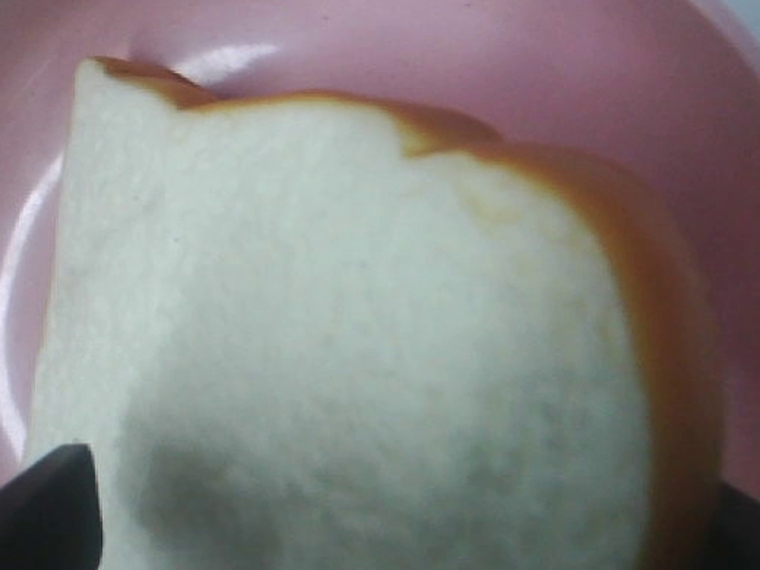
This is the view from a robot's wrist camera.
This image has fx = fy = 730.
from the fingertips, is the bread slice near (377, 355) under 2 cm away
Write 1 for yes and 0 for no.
0
